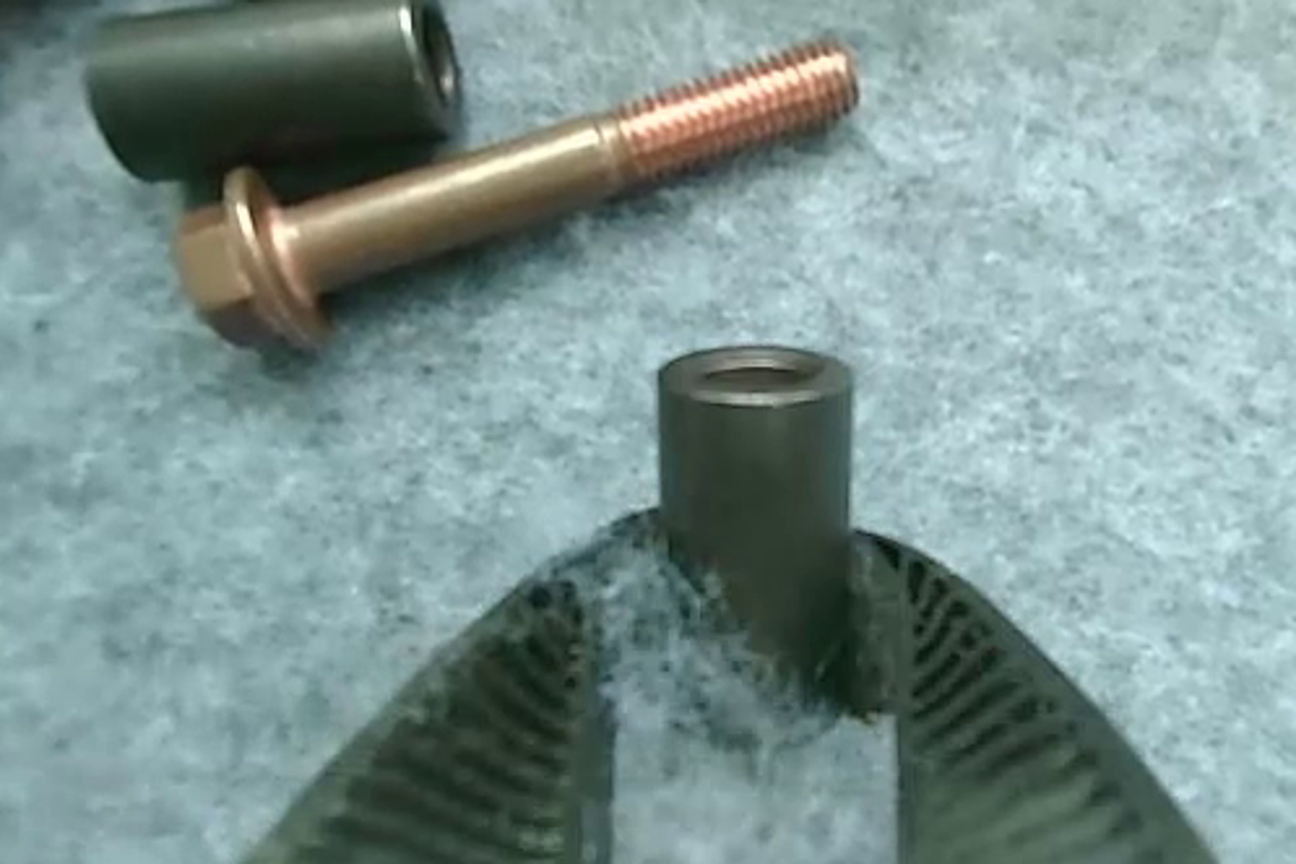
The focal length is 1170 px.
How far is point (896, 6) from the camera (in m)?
0.14
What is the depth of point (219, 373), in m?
0.14
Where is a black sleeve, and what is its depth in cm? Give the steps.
Position in the image: (756, 459)
Edges: (662, 516), (849, 516)
Size in the image = 849 - 662 = 187 px
Real size: about 1.7 cm
Distance = focal length * real size / size in the image = 1170 * 1.7 / 187 = 10.6 cm
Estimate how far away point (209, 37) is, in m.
0.12
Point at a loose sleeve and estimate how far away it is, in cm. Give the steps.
Position in the image: (277, 81)
Edges: (260, 0), (283, 160)
Size in the image = sqrt((283 - 260)^2 + (160 - 0)^2) = 162 px
Real size: about 1.7 cm
Distance = focal length * real size / size in the image = 1170 * 1.7 / 162 = 12.3 cm
